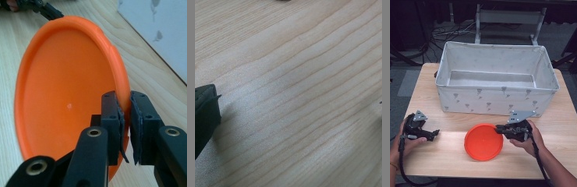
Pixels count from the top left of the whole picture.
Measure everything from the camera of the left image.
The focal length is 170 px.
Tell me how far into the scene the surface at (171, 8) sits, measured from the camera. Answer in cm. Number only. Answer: 18.0
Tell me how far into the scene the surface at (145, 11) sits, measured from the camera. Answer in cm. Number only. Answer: 22.7
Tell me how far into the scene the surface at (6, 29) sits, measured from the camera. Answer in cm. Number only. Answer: 31.9
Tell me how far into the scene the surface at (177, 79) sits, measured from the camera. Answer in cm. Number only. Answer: 21.4
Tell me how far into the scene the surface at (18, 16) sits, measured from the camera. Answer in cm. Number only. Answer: 33.9
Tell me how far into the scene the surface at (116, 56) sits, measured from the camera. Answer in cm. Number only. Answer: 10.4
